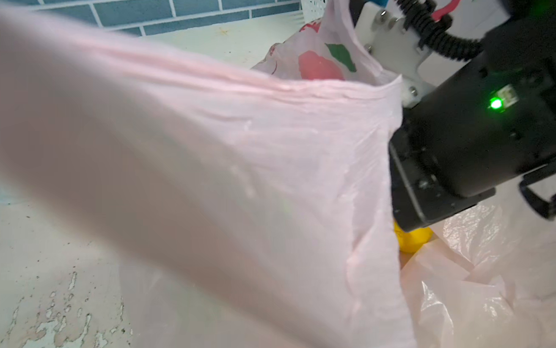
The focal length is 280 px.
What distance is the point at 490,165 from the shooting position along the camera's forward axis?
0.10 meters

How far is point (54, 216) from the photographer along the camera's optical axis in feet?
1.09

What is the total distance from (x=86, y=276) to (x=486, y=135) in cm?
33.2

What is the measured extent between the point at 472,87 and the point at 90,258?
338mm

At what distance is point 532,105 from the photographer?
9.1cm

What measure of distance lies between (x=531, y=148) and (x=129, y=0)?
649mm

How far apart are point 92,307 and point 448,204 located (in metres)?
0.30

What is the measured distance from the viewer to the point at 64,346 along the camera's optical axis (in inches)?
9.67

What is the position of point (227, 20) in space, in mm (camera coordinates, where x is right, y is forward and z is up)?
(-101, 659, 302)

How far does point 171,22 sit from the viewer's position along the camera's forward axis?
616 millimetres

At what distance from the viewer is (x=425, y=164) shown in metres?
0.12

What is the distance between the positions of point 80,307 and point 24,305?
0.05m

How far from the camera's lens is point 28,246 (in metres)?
0.31

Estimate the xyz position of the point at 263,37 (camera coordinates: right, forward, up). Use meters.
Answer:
(-0.022, 0.595, 0.248)

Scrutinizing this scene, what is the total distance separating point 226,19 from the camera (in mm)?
656

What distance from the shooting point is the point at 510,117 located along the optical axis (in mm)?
96

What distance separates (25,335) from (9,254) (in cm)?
8.6

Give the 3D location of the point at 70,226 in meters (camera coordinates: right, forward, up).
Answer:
(-0.210, 0.324, -0.052)
